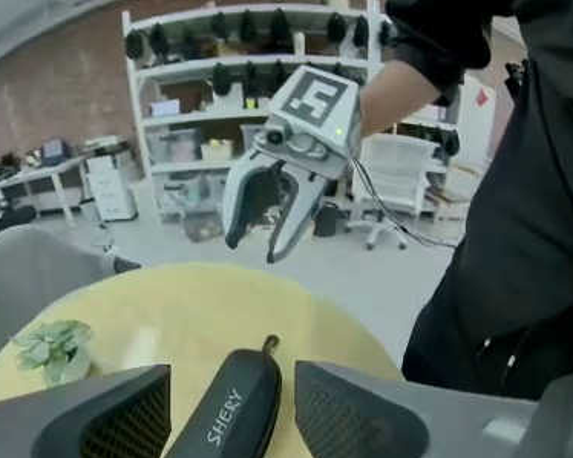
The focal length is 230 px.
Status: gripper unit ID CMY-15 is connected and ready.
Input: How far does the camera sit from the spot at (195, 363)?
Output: 25 centimeters
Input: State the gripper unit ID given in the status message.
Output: The gripper unit ID is CMY-15.
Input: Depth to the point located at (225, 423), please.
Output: 16 centimeters
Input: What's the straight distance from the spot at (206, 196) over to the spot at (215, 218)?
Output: 28 centimeters
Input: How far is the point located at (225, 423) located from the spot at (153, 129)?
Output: 253 centimeters
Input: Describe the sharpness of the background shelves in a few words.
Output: Soft and slightly blurry
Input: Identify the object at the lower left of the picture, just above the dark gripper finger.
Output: A small potted plant
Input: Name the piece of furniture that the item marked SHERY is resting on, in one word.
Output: Table
